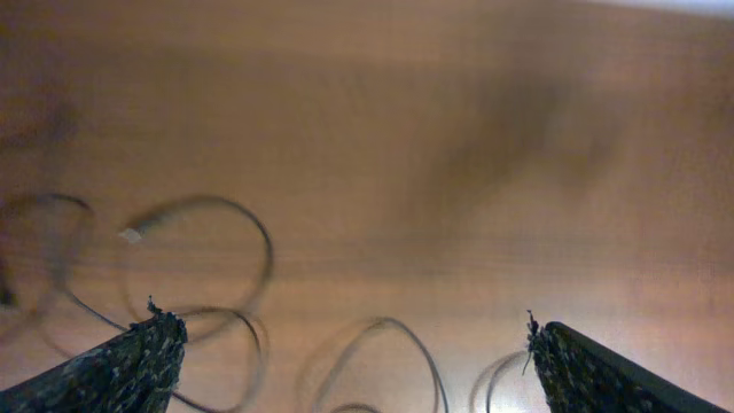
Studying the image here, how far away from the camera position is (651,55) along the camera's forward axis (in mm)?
564

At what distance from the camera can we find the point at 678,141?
55.1 cm

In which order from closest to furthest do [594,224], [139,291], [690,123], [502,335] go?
[139,291]
[502,335]
[594,224]
[690,123]

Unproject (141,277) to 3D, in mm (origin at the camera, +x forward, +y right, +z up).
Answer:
(404, -248, -76)

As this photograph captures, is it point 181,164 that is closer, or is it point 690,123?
point 181,164

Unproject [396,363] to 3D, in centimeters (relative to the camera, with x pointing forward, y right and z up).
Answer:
(44.0, 3.3, -18.4)

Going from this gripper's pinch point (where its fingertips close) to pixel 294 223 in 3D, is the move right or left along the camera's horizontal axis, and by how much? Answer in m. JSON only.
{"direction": "left", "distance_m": 0.086}

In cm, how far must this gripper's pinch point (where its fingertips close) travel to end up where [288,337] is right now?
35.8

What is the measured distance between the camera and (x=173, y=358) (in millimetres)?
91

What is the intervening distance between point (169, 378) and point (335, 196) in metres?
0.37

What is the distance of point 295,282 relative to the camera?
0.43 meters

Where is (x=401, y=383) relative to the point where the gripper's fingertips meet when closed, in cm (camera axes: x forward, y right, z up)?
(34.2, 4.1, -17.5)

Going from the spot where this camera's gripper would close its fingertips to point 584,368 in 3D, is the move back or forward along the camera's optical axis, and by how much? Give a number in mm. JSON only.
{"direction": "back", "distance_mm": 17}

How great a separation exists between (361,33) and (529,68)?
241mm

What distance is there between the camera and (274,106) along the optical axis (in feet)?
1.49

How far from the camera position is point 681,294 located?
20.38 inches

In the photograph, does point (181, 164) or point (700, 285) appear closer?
point (181, 164)

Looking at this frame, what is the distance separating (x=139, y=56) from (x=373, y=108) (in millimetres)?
283

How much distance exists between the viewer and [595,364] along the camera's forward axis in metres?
0.07

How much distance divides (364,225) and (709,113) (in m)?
0.57

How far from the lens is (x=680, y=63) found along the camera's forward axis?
1.874 ft

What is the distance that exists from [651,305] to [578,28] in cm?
41.1

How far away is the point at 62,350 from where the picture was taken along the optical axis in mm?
383

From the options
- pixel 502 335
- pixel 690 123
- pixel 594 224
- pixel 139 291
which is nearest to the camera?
pixel 139 291

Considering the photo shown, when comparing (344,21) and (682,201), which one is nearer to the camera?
(344,21)

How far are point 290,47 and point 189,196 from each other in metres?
0.22

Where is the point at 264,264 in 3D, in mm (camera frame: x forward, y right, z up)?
(428, -119, -66)
